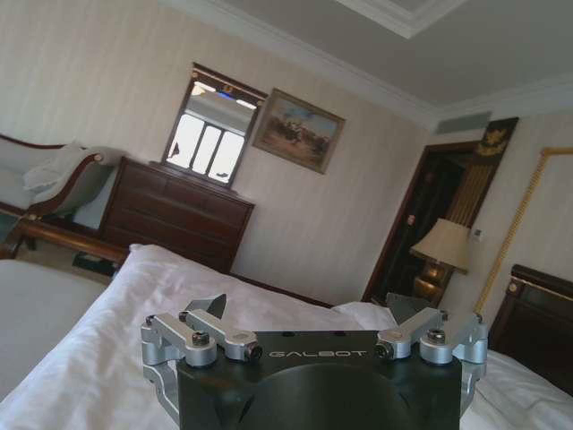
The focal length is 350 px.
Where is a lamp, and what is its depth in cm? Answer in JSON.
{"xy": [443, 246], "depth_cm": 246.6}
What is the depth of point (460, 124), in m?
3.285
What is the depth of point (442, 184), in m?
3.610
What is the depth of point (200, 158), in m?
3.335
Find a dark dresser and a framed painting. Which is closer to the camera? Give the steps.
Dark dresser: at (171, 215), depth ≈ 293.9 cm
Framed painting: at (297, 129), depth ≈ 347.8 cm
Depths: 293.9 < 347.8
Answer: dark dresser
